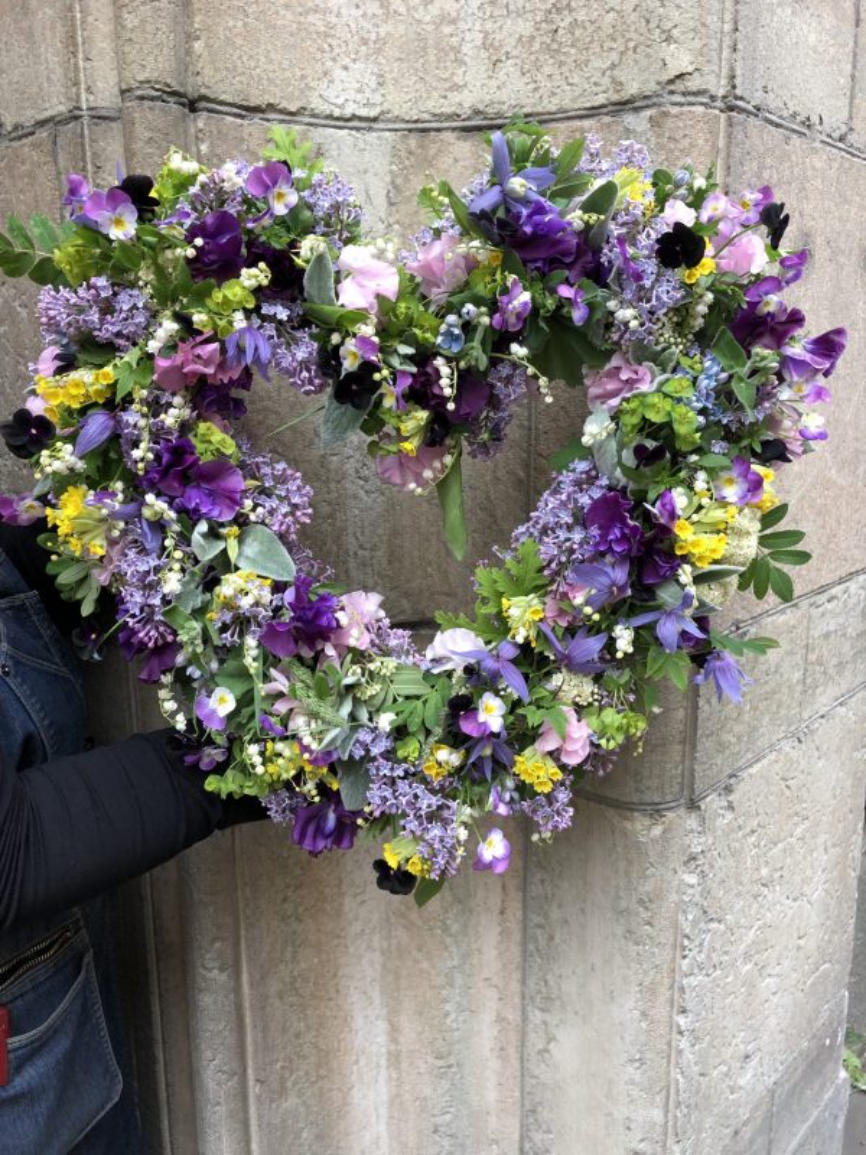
- the lilac cluster at [563, 520] distance from lens: 39.6 inches
- the purple flower at [670, 624] distance from lens: 38.5 inches
- measured depth of the yellow cowslip cluster at [74, 390]: 39.3 inches
- the pink sweet pea at [365, 279] range from camera: 38.6 inches
- estimated depth of the green leaf at [453, 508]: 41.9 inches
- more distant: point [39, 738] or point [744, 877]: Point [744, 877]
- point [240, 39] observed depth: 44.3 inches
